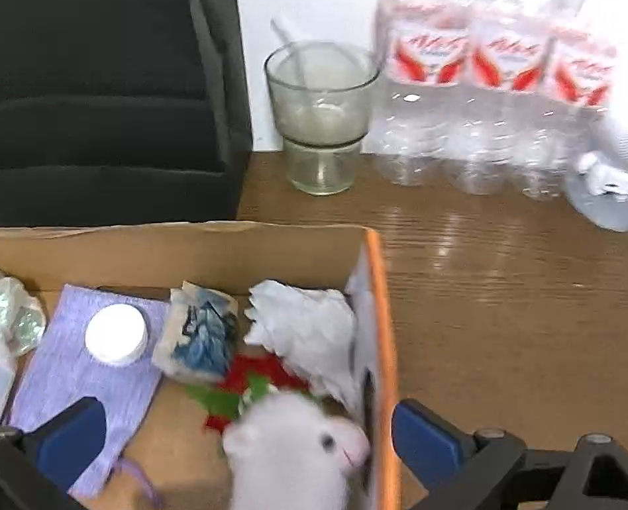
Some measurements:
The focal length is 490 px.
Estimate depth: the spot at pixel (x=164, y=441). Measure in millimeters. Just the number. 269
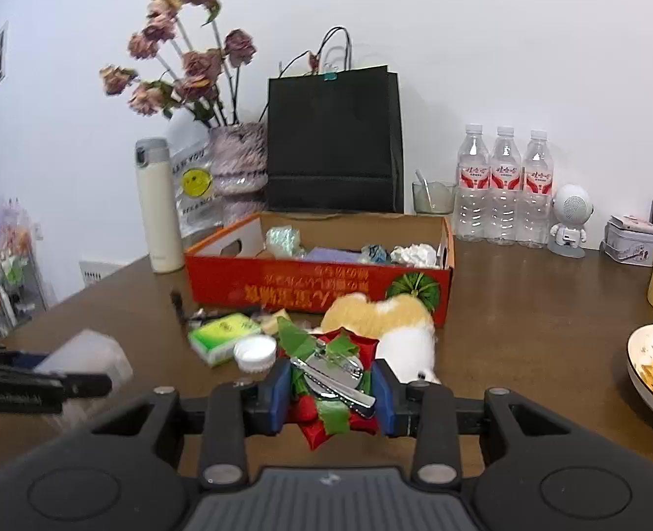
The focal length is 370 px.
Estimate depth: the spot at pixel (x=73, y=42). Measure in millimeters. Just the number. 895
